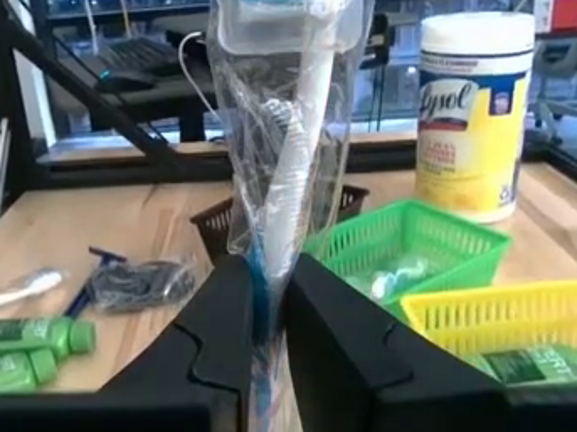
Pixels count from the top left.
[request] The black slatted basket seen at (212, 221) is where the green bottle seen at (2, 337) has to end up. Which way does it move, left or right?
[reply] right
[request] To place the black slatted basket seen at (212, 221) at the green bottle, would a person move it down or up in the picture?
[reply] down
